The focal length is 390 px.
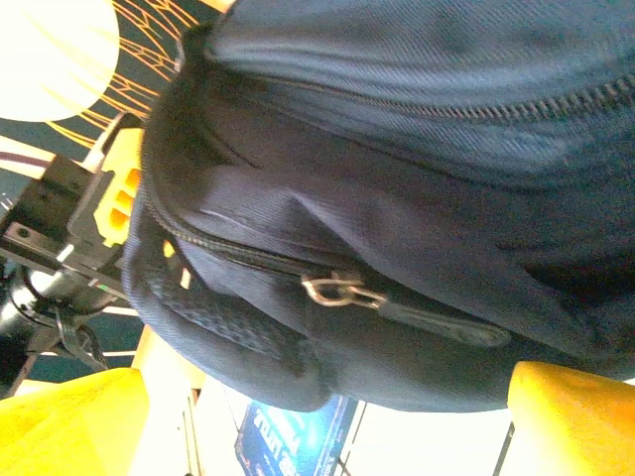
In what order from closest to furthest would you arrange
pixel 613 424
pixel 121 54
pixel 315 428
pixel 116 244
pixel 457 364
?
pixel 613 424
pixel 457 364
pixel 116 244
pixel 315 428
pixel 121 54

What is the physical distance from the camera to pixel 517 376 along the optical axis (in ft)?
0.29

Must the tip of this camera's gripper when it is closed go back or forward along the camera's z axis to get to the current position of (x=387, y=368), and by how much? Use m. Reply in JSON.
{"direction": "forward", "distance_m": 0.019}

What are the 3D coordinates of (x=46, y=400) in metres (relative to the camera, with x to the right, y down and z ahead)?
(-0.052, 0.030, 0.074)

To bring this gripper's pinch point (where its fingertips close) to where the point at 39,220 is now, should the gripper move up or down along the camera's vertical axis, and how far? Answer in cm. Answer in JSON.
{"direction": "up", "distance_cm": 4.6}

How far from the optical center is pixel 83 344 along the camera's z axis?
0.25 metres

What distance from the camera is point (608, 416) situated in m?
0.07

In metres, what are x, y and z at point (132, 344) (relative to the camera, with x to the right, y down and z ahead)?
(-0.309, 0.171, 0.652)

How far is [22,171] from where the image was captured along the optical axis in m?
0.57

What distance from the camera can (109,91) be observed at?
59.4 cm

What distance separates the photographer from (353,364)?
11.5 cm

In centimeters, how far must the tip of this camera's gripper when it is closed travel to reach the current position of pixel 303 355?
2.7

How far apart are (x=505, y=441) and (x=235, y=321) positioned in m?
0.13

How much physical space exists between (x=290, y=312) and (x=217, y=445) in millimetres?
461

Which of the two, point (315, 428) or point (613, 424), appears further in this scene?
point (315, 428)

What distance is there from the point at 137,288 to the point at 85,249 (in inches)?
3.76

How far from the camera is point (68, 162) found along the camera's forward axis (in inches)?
9.10

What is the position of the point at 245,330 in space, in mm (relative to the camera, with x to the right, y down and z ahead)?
(-22, 27, 119)

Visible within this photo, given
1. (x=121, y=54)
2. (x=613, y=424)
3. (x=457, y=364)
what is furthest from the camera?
(x=121, y=54)

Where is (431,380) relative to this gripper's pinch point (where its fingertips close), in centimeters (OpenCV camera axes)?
(3.0, 0.5, 1.8)

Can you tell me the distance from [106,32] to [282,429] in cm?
60.9

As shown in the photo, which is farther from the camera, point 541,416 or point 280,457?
point 280,457

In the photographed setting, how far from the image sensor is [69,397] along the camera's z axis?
0.248 feet

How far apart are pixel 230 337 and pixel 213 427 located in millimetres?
477

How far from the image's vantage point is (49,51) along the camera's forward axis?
0.56m

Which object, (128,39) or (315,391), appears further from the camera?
(128,39)
